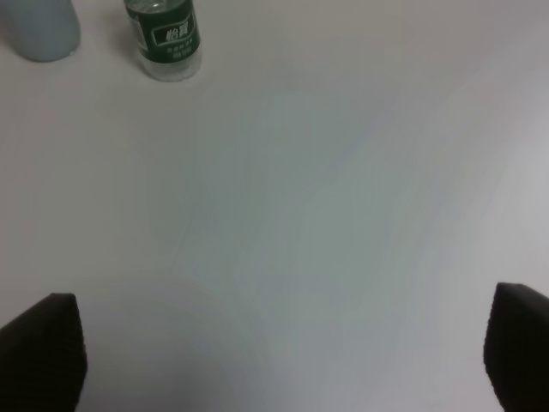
Question: What distance separates point (202, 281) from the camera?
A: 37 centimetres
B: 60 centimetres
Answer: A

Question: How far is point (161, 93) to point (111, 55)?
A: 8 centimetres
B: 13 centimetres
Answer: A

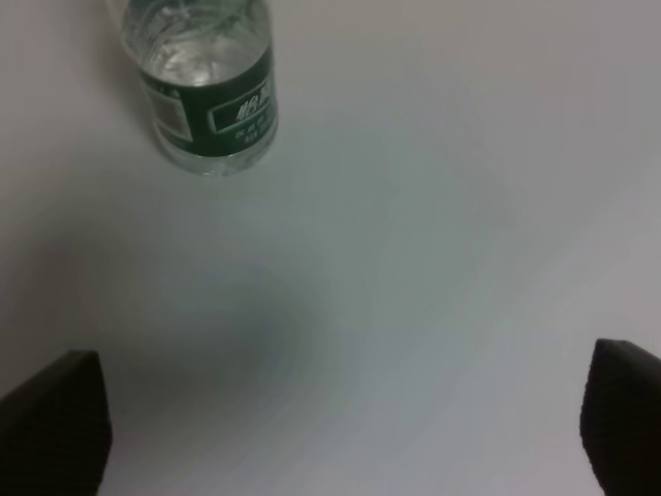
Question: What distance separates point (364, 42) from the camera?
A: 35 centimetres
B: 66 centimetres
Answer: A

Question: How far is point (528, 136) to point (364, 42)?
A: 2 centimetres
B: 5 centimetres
C: 10 centimetres
D: 23 centimetres
Answer: C

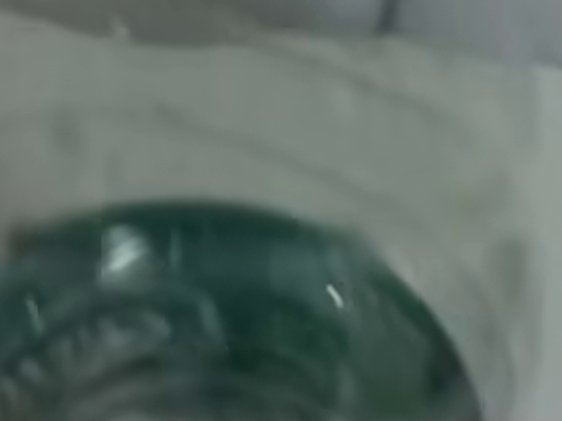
Question: What distance separates point (511, 64) from the camera?
A: 13 centimetres
B: 29 centimetres
C: 20 centimetres
D: 9 centimetres
Answer: B

Question: How far is point (511, 64) to point (463, 122)? Roughly is fine.
Answer: 3 centimetres.

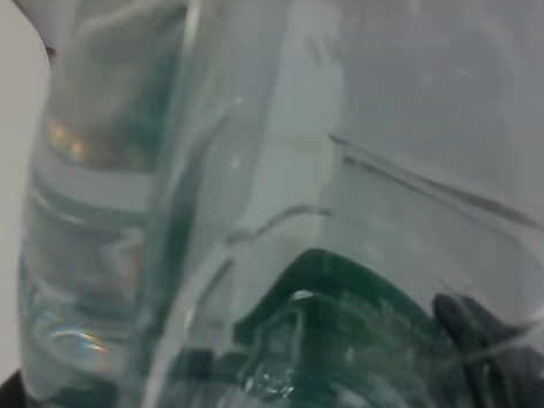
Question: What distance separates point (16, 225) from the camera?
A: 29 centimetres
B: 19 centimetres
Answer: A

Question: How far is point (34, 83) to point (42, 25)?
A: 2 centimetres
B: 1 centimetre
Answer: A

